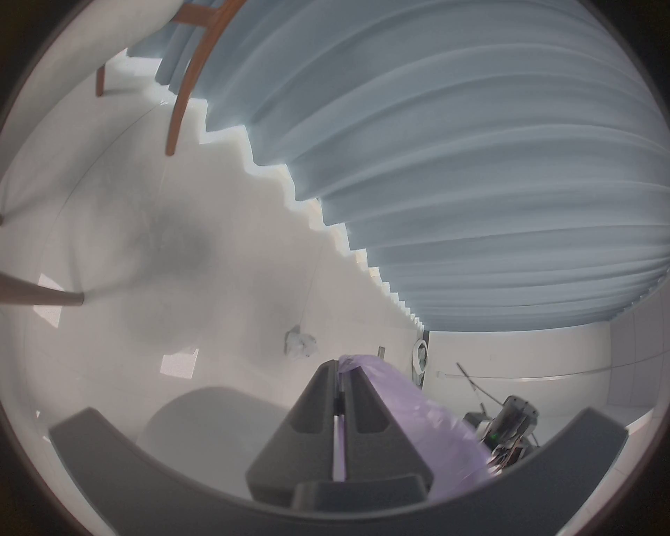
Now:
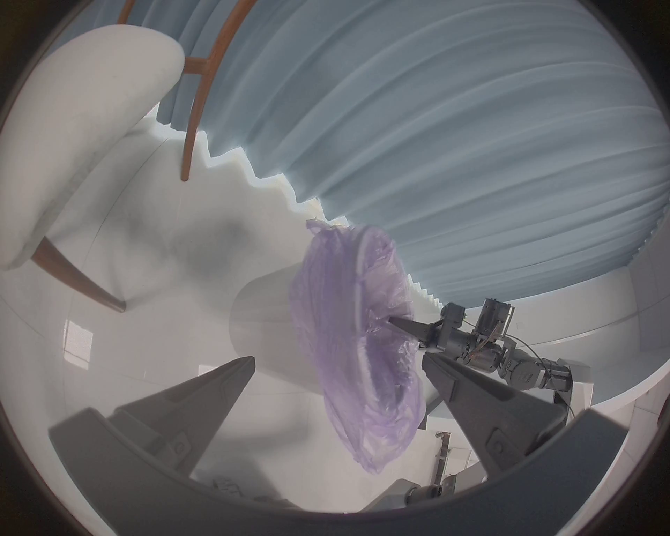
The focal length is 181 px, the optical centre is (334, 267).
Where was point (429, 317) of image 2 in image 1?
[405, 332]
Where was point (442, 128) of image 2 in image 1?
[475, 157]
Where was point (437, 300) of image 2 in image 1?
[418, 319]
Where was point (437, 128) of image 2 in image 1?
[470, 155]
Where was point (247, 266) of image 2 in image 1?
[226, 268]
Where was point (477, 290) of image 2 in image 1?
[458, 318]
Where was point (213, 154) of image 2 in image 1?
[209, 128]
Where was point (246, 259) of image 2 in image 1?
[226, 259]
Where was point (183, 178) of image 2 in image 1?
[168, 152]
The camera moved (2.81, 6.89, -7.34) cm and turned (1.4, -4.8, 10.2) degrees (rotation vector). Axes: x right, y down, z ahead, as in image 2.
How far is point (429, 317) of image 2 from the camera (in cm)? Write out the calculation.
Same point in image 1: (405, 332)
Lens distortion: too large to triangulate
Depth ≈ 170.5 cm
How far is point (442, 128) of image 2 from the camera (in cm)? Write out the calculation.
Same point in image 1: (475, 157)
Lens distortion: too large to triangulate
Depth ≈ 43.7 cm
